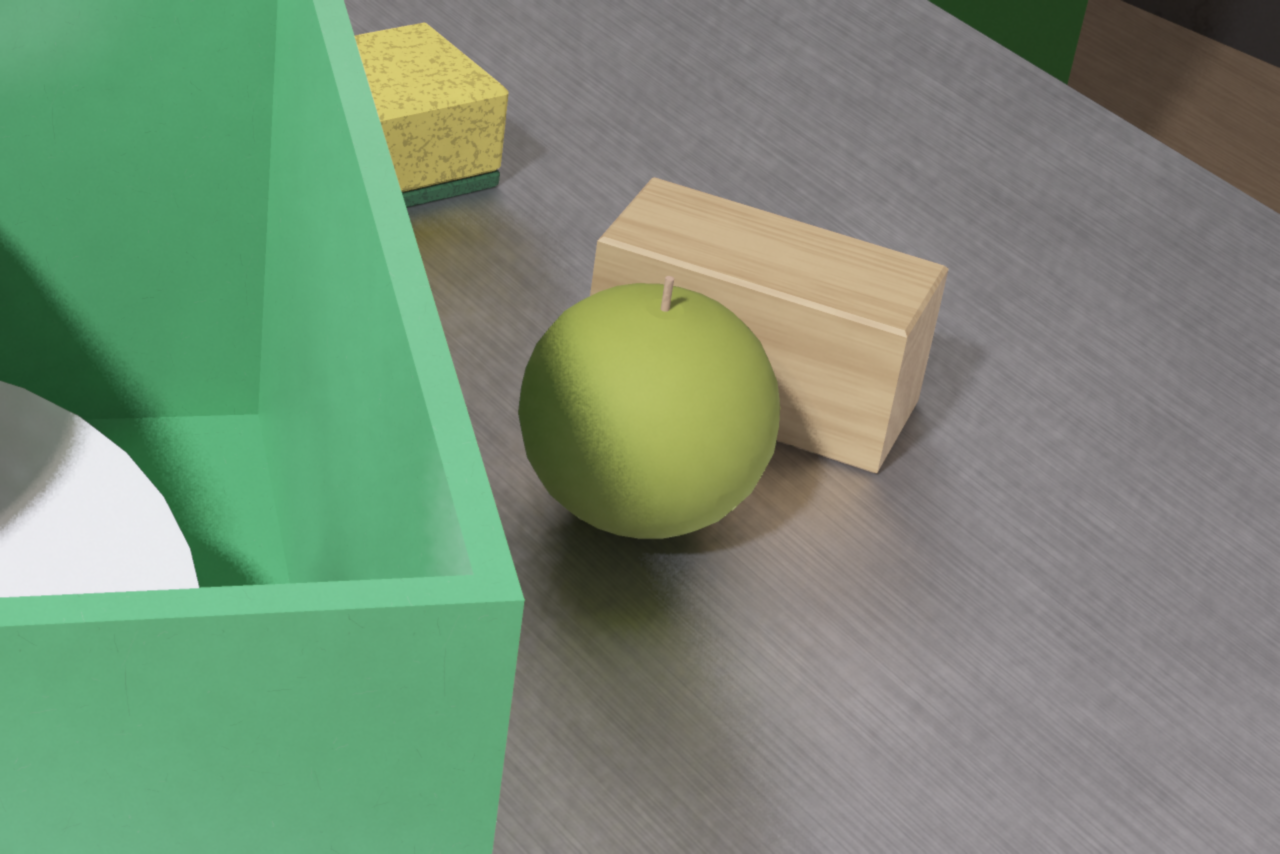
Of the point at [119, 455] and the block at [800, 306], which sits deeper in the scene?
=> The block at [800, 306].
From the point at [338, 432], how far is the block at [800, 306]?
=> 8.0 inches.
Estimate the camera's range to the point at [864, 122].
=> 37.8 inches.
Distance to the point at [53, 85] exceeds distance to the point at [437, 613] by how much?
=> 9.7 inches.
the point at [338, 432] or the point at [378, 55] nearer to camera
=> The point at [338, 432].
